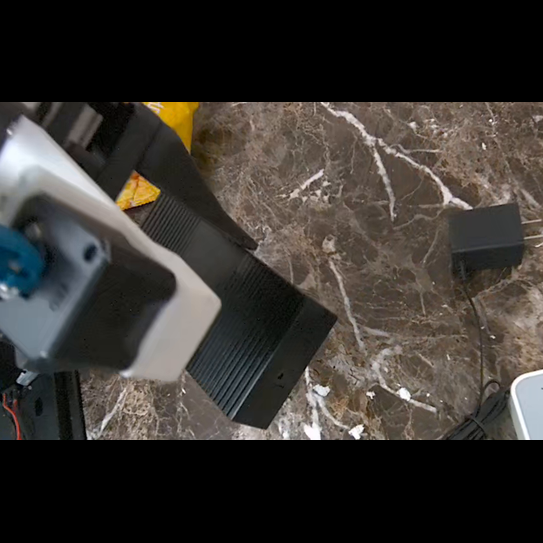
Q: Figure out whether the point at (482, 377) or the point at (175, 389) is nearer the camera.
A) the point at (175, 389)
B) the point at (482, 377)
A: B
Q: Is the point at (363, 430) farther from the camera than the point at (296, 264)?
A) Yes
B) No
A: B
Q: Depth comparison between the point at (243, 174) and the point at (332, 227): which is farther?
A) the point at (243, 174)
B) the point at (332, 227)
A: A
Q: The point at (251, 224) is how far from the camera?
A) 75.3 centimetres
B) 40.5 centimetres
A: B
